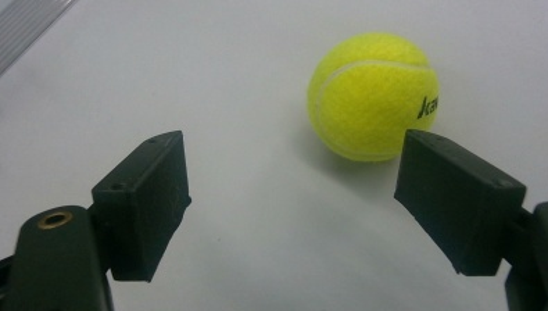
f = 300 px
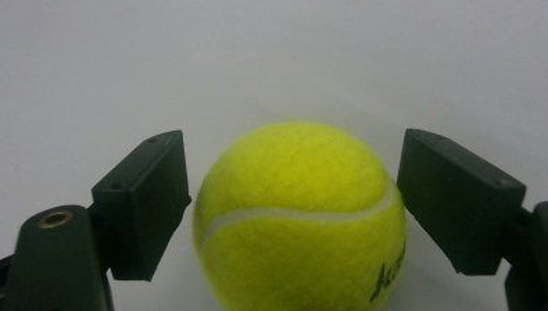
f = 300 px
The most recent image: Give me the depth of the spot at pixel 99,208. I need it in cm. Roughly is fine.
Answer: 7
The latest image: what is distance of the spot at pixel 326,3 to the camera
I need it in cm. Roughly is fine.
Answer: 17
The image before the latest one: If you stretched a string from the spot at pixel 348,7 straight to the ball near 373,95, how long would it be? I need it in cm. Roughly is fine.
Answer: 14
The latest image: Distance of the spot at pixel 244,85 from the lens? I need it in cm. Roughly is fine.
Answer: 16
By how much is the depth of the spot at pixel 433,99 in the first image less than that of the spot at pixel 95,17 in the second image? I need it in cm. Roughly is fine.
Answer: 6
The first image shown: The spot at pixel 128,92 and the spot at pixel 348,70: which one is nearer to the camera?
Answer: spot at pixel 348,70
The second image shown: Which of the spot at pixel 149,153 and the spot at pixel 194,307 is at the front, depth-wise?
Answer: spot at pixel 149,153
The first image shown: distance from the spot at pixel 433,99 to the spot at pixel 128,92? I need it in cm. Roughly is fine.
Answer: 23
